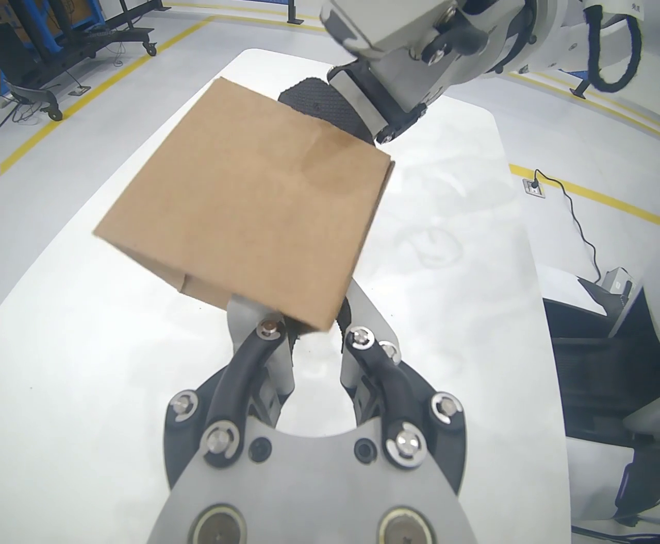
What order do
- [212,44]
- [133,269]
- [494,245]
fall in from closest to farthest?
1. [133,269]
2. [494,245]
3. [212,44]

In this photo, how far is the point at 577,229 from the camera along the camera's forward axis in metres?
1.229

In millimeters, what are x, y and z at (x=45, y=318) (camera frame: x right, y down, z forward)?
(-264, 41, 223)

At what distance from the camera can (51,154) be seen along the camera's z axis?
120.8 cm

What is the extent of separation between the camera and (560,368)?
54.9cm

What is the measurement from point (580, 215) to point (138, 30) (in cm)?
331.5

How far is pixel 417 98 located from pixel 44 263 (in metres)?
0.385

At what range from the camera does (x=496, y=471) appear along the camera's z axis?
202 millimetres

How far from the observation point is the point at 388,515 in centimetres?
4.8

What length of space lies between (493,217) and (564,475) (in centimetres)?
32.6

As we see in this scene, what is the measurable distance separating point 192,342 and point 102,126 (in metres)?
1.838

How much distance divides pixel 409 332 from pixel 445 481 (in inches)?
8.72

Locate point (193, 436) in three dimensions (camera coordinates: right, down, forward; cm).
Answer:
(-3.4, 4.4, 6.7)

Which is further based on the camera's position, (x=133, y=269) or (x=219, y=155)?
(x=133, y=269)

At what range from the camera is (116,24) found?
199.0 centimetres

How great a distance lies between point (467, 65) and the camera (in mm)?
126

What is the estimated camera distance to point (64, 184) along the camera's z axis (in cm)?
111.2

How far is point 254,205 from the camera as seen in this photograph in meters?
0.092

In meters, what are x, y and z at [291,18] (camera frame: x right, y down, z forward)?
(-0.237, -2.583, 2.300)

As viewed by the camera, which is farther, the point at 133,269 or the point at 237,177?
the point at 133,269

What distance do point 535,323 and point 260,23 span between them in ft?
11.036

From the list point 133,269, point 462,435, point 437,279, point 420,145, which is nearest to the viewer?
point 462,435
